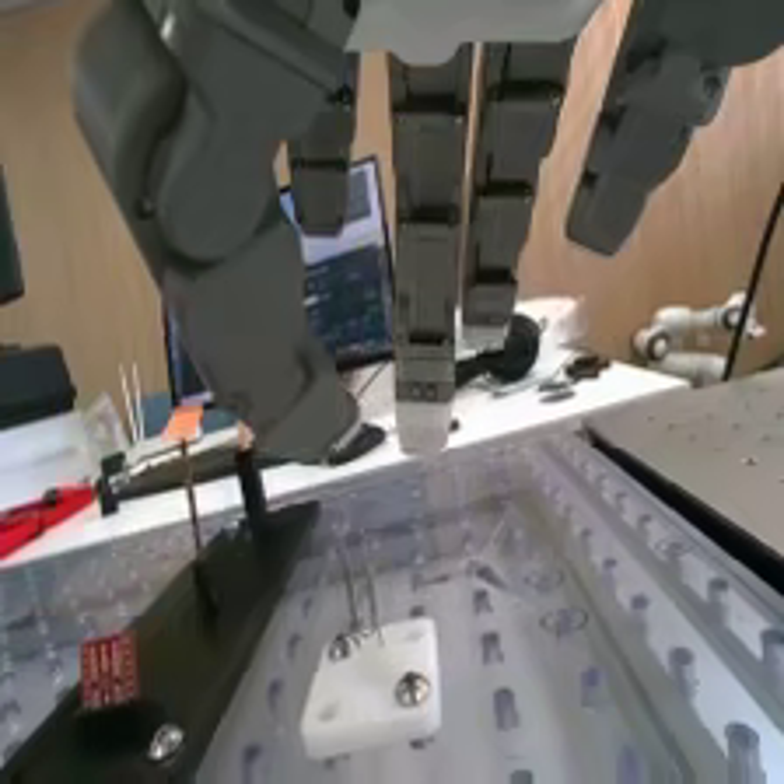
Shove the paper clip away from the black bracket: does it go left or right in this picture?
Right.

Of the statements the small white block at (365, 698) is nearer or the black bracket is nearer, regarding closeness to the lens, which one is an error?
The black bracket is nearer.

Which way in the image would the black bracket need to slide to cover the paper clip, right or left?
Right.

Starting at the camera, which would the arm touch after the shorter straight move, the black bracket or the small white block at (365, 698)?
The small white block.

